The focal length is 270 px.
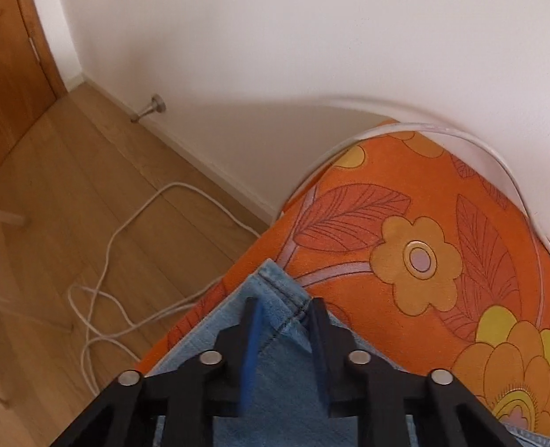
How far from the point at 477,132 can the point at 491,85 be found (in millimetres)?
40

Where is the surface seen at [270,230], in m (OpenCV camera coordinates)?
(-0.002, 0.004, 0.145)

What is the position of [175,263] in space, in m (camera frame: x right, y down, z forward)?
(-0.182, 0.071, 0.469)

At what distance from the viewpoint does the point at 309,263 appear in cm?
13.3

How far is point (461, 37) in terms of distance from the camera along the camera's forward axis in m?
0.11

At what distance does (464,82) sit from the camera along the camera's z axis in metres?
0.13

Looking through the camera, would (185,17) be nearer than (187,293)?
Yes

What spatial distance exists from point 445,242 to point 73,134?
0.93m

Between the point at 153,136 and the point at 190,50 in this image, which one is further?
the point at 153,136

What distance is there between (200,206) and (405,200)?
43.7 centimetres

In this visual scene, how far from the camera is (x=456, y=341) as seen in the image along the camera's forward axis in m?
0.11

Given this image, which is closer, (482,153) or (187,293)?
(482,153)

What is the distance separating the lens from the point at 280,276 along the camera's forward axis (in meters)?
0.12

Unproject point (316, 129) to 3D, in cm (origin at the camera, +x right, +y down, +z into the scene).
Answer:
(4.3, -9.9, 27.2)

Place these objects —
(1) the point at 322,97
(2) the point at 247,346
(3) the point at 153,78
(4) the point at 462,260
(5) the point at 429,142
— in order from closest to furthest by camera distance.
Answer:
(2) the point at 247,346 → (4) the point at 462,260 → (5) the point at 429,142 → (1) the point at 322,97 → (3) the point at 153,78

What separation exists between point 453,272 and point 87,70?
1.16 m

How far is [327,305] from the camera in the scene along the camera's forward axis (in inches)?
4.81

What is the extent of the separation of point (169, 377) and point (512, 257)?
0.672ft

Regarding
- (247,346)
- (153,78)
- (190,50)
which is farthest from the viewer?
(153,78)

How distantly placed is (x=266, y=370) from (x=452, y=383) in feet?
0.24

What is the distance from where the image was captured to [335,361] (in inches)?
2.97

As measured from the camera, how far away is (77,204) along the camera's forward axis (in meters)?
0.52

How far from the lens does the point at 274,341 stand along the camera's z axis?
107mm
